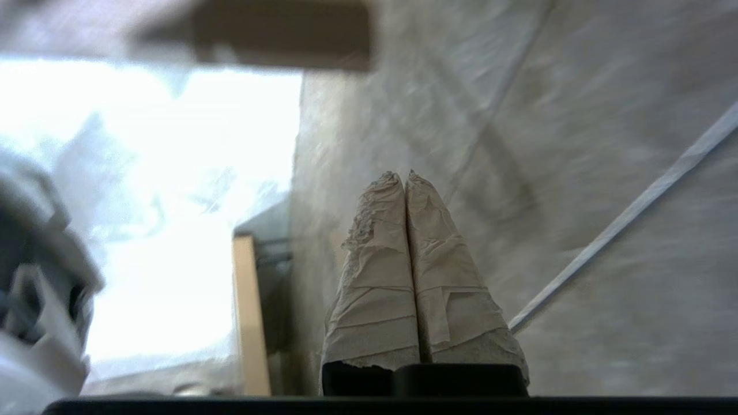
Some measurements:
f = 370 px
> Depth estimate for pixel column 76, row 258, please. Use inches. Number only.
30.0
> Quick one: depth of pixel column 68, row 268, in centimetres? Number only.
75.8
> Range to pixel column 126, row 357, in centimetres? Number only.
96.3
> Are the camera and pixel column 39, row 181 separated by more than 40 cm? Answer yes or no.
Yes.
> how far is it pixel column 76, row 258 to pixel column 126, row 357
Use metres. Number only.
0.350
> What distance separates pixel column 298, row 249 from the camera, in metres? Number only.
0.743
